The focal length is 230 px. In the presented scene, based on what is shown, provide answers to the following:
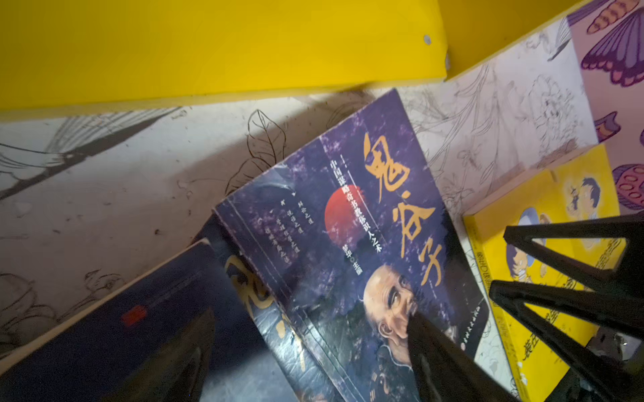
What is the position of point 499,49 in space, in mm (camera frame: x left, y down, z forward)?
(-167, -121, 198)

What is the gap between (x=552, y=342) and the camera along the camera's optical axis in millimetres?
136

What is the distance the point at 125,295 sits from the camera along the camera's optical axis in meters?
0.090

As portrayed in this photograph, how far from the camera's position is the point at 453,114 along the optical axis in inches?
9.71

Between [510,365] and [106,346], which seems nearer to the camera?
[106,346]

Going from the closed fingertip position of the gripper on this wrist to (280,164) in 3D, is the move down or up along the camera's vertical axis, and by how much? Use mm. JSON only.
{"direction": "up", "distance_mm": 68}

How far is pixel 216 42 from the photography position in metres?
0.145

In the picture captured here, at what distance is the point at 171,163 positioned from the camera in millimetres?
141

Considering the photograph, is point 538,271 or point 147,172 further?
point 538,271

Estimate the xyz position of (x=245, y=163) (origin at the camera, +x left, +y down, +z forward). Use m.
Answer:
(0.045, -0.021, 0.158)

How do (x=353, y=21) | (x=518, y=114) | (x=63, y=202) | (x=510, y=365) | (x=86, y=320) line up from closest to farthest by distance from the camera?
1. (x=86, y=320)
2. (x=63, y=202)
3. (x=353, y=21)
4. (x=510, y=365)
5. (x=518, y=114)

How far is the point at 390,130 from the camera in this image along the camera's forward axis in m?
0.163

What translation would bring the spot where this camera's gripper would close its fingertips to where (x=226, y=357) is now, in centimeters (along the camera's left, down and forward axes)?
(3.8, 2.1, 1.4)

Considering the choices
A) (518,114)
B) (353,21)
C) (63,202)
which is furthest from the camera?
(518,114)

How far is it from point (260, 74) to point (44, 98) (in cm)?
11.2

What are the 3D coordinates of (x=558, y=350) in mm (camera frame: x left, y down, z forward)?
(-148, 85, 134)

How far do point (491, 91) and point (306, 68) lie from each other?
0.253 metres

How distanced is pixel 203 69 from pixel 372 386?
8.35 inches

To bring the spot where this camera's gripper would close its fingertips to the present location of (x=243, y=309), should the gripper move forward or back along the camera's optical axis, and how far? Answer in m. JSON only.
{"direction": "forward", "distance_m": 0.019}

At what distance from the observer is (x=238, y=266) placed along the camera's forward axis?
134 mm

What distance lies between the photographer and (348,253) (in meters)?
0.145

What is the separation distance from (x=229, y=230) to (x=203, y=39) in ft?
0.378

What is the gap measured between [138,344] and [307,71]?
17.6cm

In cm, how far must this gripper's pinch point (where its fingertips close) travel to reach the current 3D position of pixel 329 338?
4.8

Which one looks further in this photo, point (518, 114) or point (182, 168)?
point (518, 114)

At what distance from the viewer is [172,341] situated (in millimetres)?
75

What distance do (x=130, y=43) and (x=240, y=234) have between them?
12.0 cm
